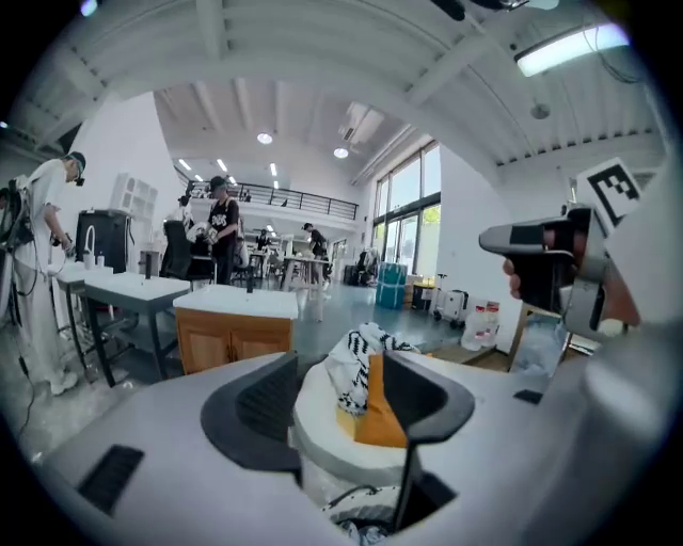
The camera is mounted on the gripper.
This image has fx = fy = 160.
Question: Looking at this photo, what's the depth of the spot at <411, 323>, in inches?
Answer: Roughly 88.1 in.

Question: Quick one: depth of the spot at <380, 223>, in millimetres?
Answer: 6103 mm, roughly.

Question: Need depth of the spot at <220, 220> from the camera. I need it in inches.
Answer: That's 66.4 in.

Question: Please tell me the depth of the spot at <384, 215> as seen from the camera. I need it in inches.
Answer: About 225.7 in from the camera.

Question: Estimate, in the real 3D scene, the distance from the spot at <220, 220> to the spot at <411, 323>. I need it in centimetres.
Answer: I get 298.0 cm.

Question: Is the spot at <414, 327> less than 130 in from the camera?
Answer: Yes.

